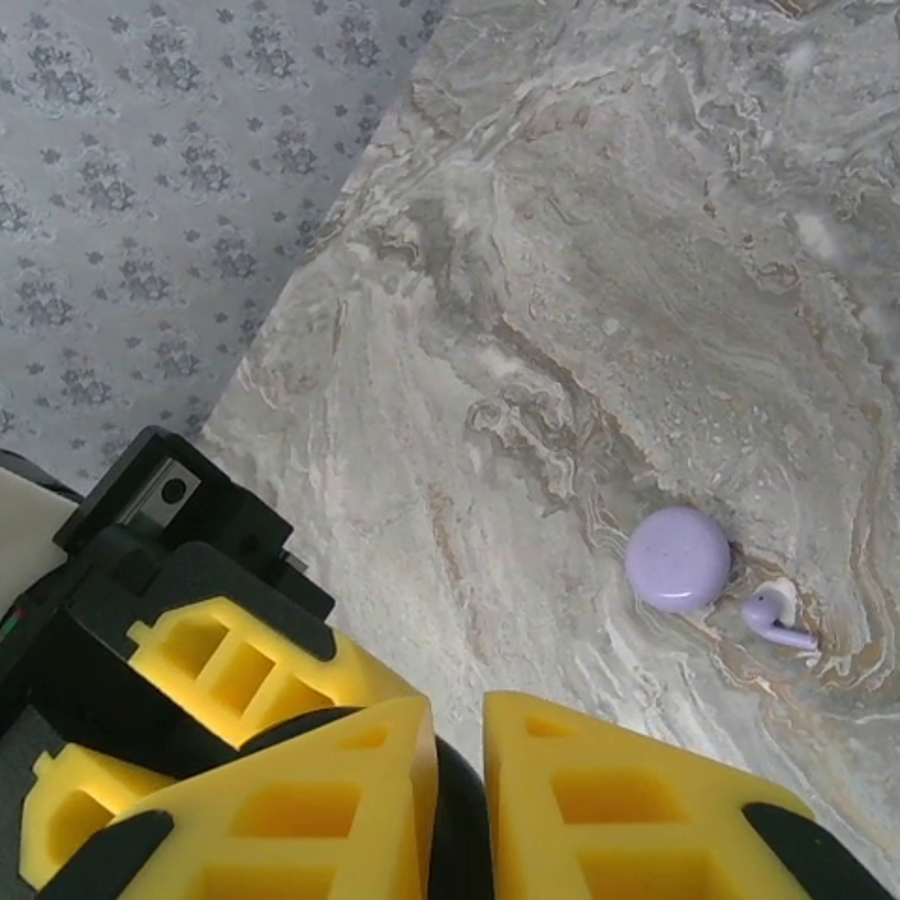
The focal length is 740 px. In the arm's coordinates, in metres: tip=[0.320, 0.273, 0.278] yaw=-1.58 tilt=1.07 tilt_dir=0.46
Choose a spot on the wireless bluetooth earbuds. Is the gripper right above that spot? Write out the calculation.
Wireless bluetooth earbuds: pixel (767, 615)
Going straight down, the gripper lands at: (897, 775)
Offset right in the image ≈ -0.032 m
Offset up in the image ≈ 0.065 m
Image right, in the arm's axes = (cos(yaw), sin(yaw)) = (cos(-1.58), sin(-1.58)) = (-0.009, -1.000)
Image up, in the arm's axes = (-sin(yaw), cos(yaw)) = (1.000, -0.009)
Move = offset right × image right + offset up × image up = -0.032 × (-0.009, -1.000) + 0.065 × (1.000, -0.009) = (0.065, 0.031) m
Target = tip + move = (0.320, 0.273) + (0.065, 0.031) = (0.385, 0.304) m
Distance to move = √(0.065² + 0.031²) = 0.072 m
Lined up (within 0.02 m)? 0.072 ≥ 0.02, so no
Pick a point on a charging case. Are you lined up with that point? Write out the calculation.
Charging case: pixel (677, 559)
Going straight down, the gripper lands at: (897, 775)
Offset right in the image ≈ -0.063 m
Offset up in the image ≈ 0.094 m
Image right, in the arm's axes = (cos(yaw), sin(yaw)) = (cos(-1.58), sin(-1.58)) = (-0.009, -1.000)
Image up, in the arm's axes = (-sin(yaw), cos(yaw)) = (1.000, -0.009)
Move = offset right × image right + offset up × image up = -0.063 × (-0.009, -1.000) + 0.094 × (1.000, -0.009) = (0.095, 0.062) m
Target = tip + move = (0.320, 0.273) + (0.095, 0.062) = (0.415, 0.335) m
Distance to move = √(0.095² + 0.062²) = 0.113 m
Lined up (within 0.02 m)? 0.113 ≥ 0.02, so no
